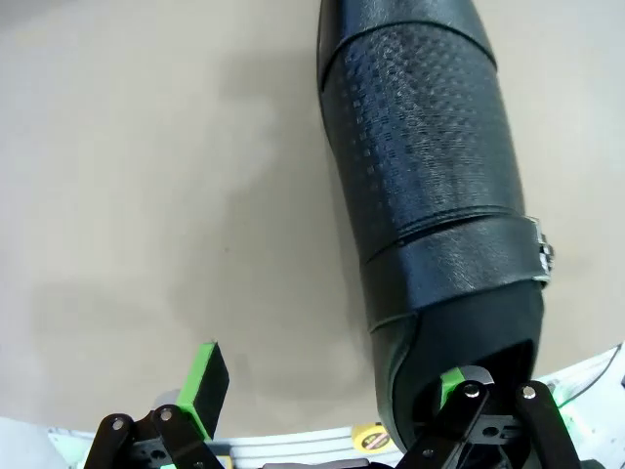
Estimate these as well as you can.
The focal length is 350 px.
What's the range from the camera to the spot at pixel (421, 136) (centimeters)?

It's 10.8 centimeters away.

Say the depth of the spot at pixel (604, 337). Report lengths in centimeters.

I'd say 25.0 centimeters.

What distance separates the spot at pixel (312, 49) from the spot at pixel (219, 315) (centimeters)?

Somewhere around 14.6 centimeters.

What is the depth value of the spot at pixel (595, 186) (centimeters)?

Maybe 18.9 centimeters.

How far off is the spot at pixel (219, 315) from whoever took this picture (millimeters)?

That's 191 millimeters.

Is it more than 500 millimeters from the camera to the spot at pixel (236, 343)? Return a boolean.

false

